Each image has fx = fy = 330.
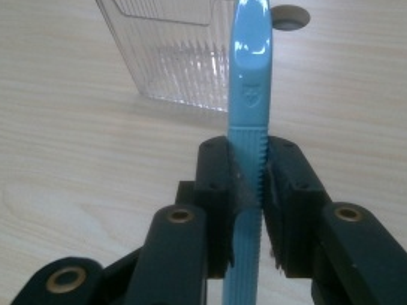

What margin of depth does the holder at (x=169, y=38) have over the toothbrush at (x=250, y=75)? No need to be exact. ~137 mm
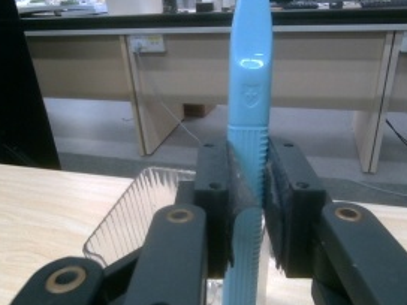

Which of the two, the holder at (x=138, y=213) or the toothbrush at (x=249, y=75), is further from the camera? The holder
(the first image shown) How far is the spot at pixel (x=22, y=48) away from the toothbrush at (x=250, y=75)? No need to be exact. ~368 mm
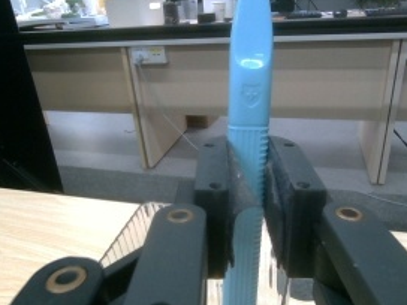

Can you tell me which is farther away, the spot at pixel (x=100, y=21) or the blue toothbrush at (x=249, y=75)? The spot at pixel (x=100, y=21)
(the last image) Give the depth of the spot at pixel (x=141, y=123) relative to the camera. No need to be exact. ~1736 mm
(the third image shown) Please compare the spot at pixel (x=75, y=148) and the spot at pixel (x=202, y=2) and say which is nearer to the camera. The spot at pixel (x=202, y=2)
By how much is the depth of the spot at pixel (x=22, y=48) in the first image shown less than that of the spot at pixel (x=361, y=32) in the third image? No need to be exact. 486 mm
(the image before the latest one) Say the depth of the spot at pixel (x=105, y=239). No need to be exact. ~231 mm
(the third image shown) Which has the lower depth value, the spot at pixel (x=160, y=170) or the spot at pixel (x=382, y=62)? The spot at pixel (x=382, y=62)
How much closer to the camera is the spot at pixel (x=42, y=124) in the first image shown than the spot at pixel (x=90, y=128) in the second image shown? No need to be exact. 2057 mm
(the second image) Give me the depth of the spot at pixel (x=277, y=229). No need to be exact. ~82 mm
